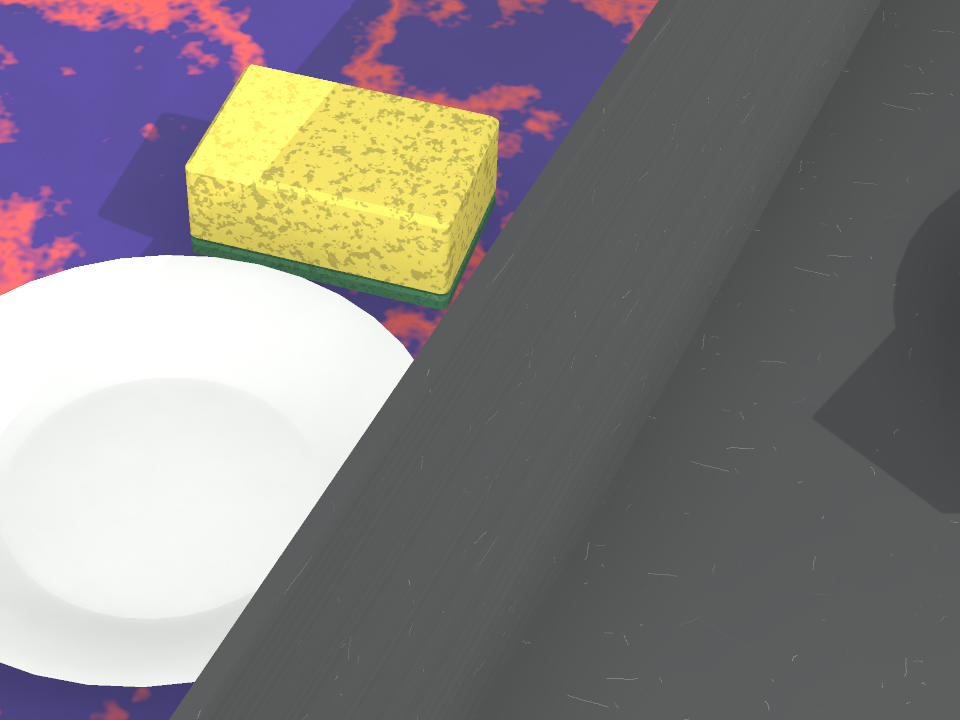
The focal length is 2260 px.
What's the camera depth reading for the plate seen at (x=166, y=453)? about 67.0 centimetres
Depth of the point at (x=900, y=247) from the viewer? about 74.6 centimetres
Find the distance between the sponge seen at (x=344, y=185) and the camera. about 70.6 centimetres
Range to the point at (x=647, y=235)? about 60.9 centimetres
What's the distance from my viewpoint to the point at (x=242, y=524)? about 65.2 centimetres
